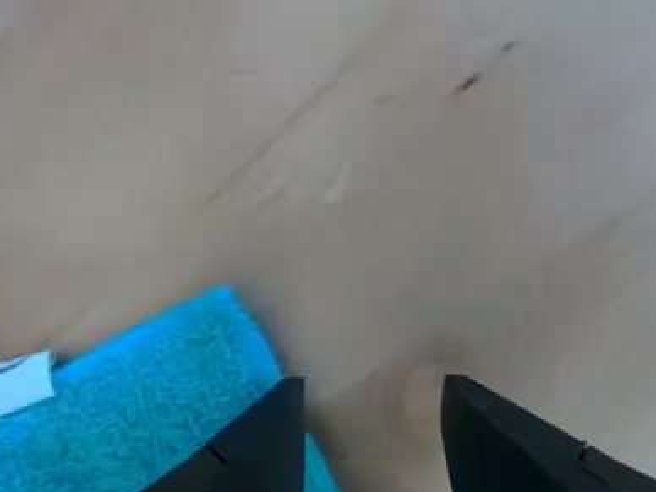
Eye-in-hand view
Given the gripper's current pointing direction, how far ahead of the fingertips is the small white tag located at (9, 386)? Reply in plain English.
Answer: The remaining forward travel before the fingers are even with the small white tag located at (9, 386) is 1.2 cm.
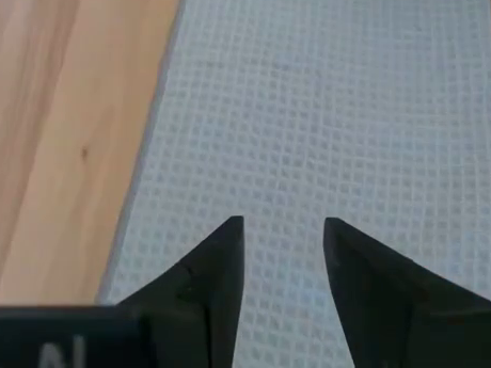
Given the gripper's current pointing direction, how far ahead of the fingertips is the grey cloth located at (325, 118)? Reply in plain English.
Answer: The remaining forward travel before the fingers are even with the grey cloth located at (325, 118) is 10.8 cm.
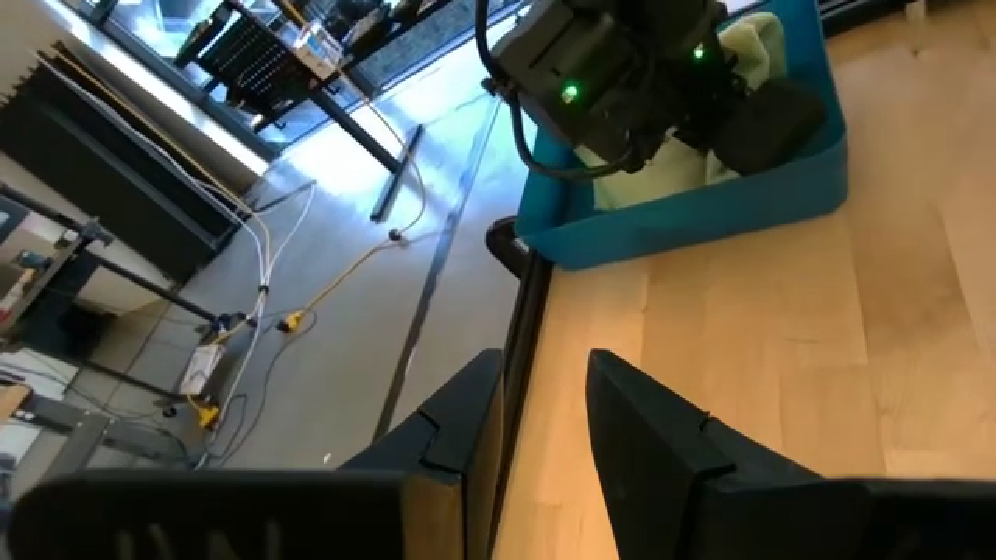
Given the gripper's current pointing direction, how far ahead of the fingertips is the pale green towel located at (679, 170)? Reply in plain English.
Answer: The remaining forward travel before the fingers are even with the pale green towel located at (679, 170) is 32.1 cm.
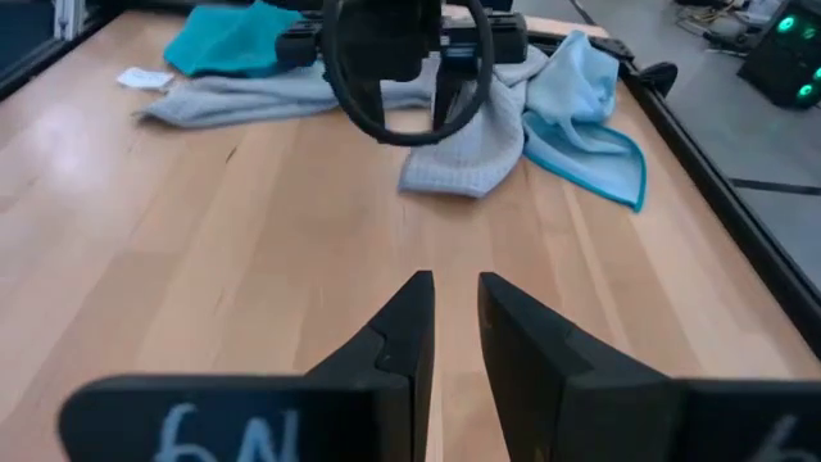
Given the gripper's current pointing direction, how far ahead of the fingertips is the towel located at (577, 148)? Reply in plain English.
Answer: The remaining forward travel before the fingers are even with the towel located at (577, 148) is 35.5 cm.
